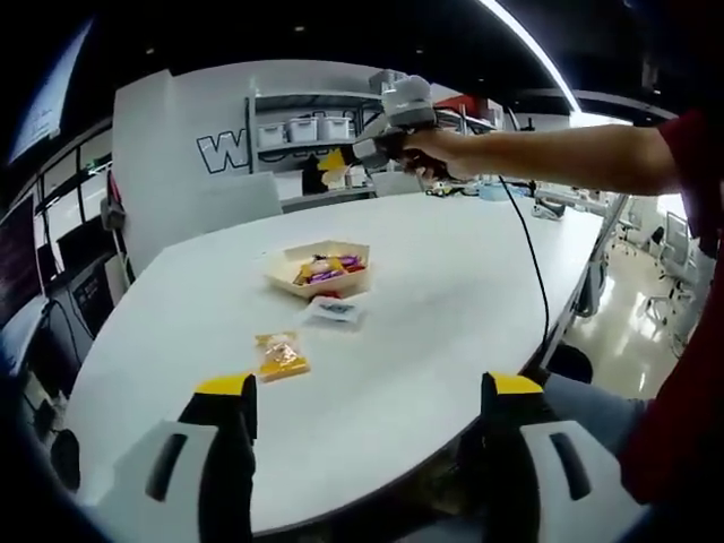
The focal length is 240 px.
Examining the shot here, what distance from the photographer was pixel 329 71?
227.4 cm

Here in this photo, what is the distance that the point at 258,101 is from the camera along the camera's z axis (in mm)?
1724

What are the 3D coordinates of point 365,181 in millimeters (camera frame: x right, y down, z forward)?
(-15, -1064, 2703)

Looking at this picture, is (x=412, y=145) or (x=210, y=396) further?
(x=412, y=145)

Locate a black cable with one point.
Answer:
(535, 263)

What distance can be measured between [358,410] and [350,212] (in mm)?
941

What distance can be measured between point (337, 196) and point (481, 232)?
88.87 inches

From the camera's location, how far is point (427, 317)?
31.6 cm

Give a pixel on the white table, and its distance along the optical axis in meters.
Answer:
(453, 294), 0.363 meters

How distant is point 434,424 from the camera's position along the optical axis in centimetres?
17.0

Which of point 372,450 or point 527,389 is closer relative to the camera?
point 527,389

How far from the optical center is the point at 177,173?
1.778 meters

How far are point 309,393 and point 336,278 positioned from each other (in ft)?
0.627

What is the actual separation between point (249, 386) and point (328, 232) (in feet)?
2.242

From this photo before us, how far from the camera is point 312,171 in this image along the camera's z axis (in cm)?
248.3

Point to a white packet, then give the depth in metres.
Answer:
(334,311), 0.321 metres

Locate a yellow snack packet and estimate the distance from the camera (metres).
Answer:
(279, 355), 0.242 metres

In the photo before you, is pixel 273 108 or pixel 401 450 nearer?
pixel 401 450

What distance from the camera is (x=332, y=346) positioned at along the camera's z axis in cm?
27.6

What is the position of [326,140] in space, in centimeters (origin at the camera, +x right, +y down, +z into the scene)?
(-40.0, -127.7, 207.3)

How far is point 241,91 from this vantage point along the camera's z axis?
1.881 metres
